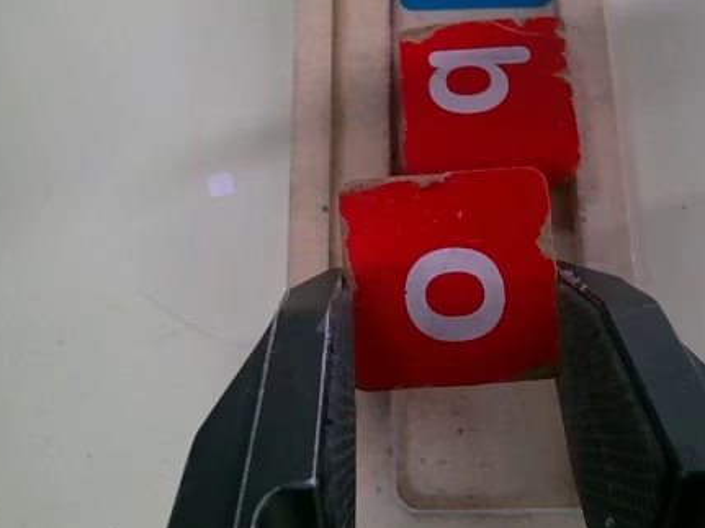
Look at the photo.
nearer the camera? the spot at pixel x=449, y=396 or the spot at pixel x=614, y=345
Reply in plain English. Of the spot at pixel x=449, y=396 and the spot at pixel x=614, y=345, the lower depth value goes to the spot at pixel x=614, y=345.
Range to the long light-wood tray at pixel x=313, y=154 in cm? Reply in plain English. The distance between the lens and the long light-wood tray at pixel x=313, y=154 is 12.4 cm.
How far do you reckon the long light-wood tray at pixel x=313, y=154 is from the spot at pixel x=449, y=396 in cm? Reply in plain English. The long light-wood tray at pixel x=313, y=154 and the spot at pixel x=449, y=396 sit about 5.2 cm from each other.
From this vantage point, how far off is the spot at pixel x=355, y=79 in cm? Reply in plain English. In this image, the depth of the spot at pixel x=355, y=79 is roughly 12.6 cm.
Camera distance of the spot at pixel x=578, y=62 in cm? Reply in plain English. In camera coordinates, the spot at pixel x=578, y=62 has a depth of 12.2 cm.
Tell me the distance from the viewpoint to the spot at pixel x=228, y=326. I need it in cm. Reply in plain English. The estimated depth of the spot at pixel x=228, y=326 from the camera is 12.1 cm.
